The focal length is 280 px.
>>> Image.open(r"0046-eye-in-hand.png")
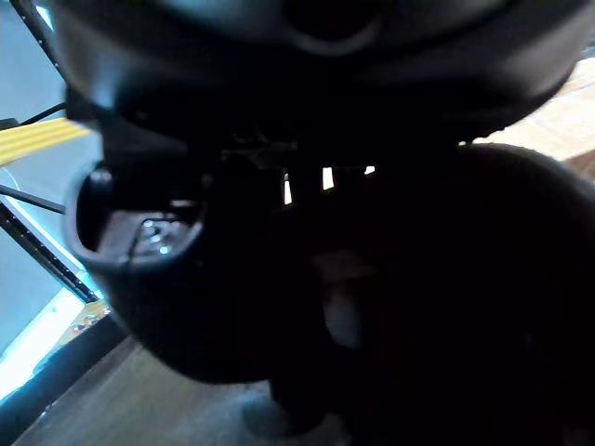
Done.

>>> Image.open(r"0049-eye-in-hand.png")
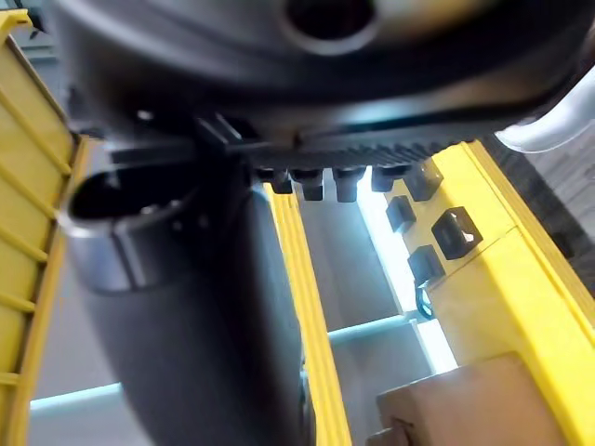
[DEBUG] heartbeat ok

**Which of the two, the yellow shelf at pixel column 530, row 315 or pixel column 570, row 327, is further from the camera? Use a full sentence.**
Of the yellow shelf at pixel column 530, row 315 and pixel column 570, row 327, the one farther from the camera is the yellow shelf at pixel column 530, row 315.

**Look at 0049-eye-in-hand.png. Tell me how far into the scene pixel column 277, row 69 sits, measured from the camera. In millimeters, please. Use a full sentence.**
The distance between the lens and pixel column 277, row 69 is 47 mm.

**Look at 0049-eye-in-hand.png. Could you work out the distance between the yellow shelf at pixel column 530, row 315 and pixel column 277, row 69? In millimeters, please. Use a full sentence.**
distance from the yellow shelf at pixel column 530, row 315 to pixel column 277, row 69 is roughly 773 mm

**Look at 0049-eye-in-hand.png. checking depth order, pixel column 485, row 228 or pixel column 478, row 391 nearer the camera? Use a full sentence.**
Weighing pixel column 485, row 228 against pixel column 478, row 391 for camera distance, the nearer is pixel column 478, row 391.

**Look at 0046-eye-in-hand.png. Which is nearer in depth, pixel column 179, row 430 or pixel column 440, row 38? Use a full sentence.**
Of pixel column 179, row 430 and pixel column 440, row 38, nearest the camera position is pixel column 440, row 38.

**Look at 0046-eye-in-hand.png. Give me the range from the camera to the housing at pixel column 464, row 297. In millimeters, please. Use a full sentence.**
The distance between the lens and the housing at pixel column 464, row 297 is 75 mm.

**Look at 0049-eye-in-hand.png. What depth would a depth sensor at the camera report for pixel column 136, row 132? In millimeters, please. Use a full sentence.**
The estimated depth of pixel column 136, row 132 from the camera is 54 mm.

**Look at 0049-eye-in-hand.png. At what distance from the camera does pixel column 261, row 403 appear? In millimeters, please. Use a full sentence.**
The distance between the camera and pixel column 261, row 403 comes out to 61 mm.

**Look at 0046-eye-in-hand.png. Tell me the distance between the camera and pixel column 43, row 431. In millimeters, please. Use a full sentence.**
The camera depth at pixel column 43, row 431 is 123 mm.

